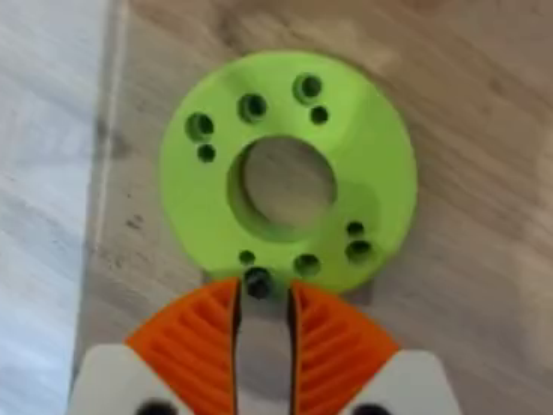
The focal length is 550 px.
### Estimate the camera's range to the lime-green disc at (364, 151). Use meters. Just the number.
0.19

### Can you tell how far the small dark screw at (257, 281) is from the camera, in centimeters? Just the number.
20

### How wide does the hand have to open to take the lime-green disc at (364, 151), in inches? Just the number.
4

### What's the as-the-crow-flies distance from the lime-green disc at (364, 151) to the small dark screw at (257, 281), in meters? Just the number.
0.06

